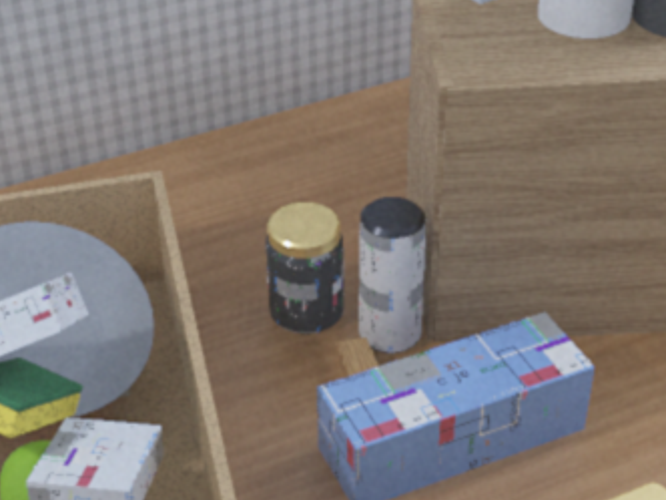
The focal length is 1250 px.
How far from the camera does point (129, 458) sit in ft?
2.827

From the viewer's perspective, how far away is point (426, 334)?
1.101 metres

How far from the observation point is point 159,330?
110.2 cm

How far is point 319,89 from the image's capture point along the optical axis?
1.392 meters

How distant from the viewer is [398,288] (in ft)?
3.384

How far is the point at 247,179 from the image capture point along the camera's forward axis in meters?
1.279

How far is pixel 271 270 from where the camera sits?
1.067 m

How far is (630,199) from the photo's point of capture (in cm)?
100.7

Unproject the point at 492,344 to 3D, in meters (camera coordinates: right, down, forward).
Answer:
(0.123, 0.073, 0.991)

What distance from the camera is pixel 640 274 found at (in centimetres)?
105.8
